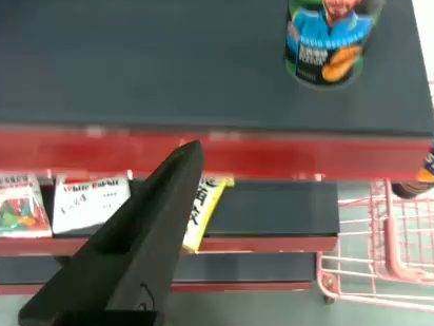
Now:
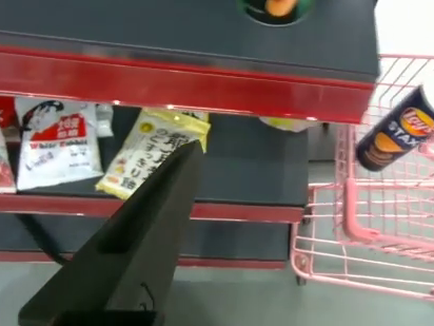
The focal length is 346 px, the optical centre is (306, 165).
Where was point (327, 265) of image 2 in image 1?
[353, 282]
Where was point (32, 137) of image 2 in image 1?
[65, 180]
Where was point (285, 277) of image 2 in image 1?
[313, 297]
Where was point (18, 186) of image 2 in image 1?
[54, 229]
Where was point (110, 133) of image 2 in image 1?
hidden
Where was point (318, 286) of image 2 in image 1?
[346, 304]
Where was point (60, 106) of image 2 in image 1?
hidden
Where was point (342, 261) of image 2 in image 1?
[370, 279]
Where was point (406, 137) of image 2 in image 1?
out of view
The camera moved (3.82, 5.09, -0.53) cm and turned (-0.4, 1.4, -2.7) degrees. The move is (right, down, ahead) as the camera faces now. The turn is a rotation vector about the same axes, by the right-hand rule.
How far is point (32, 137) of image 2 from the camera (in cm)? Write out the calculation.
In image 1: (65, 180)
Lens distortion: small
Corrected for the turn = (65, 180) rotated by (0.4, -1.4, 2.7) degrees = (52, 166)
Disparity in y = 166 - 137 = 29 px
Pixels from centre = 166 - 165 = 1 px
Depth = (focal length * move down - pixels from centre * move ahead) / disparity = (346 * 5.09 - 1 * (-0.53)) / 29 = (1761.14 - (-0.53)) / 29 = 1761.67 / 29 = 60.7 cm
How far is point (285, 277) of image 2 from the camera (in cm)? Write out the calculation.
In image 1: (313, 297)
Lens distortion: small
Corrected for the turn = (313, 297) rotated by (0.4, -1.4, 2.7) degrees = (298, 294)
Disparity in y = 294 - 277 = 17 px
Pixels from centre = 294 - 165 = 129 px
Depth = (focal length * move down - pixels from centre * move ahead) / disparity = (346 * 5.09 - 129 * (-0.53)) / 17 = (1761.14 - (-68.37)) / 17 = 1829.51 / 17 = 107.6 cm
